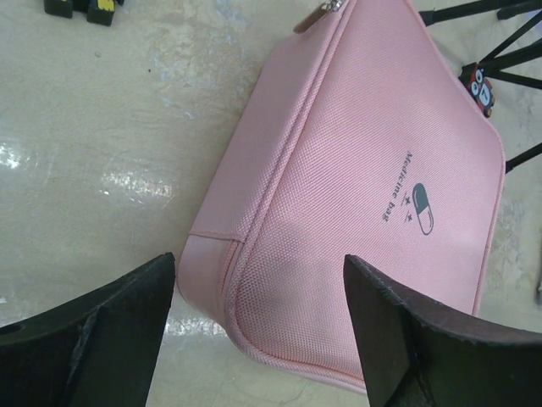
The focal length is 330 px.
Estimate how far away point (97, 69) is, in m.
0.21
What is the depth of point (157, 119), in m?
0.23
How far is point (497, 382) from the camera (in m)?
0.05
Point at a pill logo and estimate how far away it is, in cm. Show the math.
Location: (420, 198)
Endpoints: (416, 184), (429, 233)
Size in the image = √((429 − 416)² + (233 − 184)²) = 51 px
Actual size ≈ 3.7 cm
Distance from the camera = focal length × actual size / size in the image = 330 × 3.7 / 51 = 23.9 cm
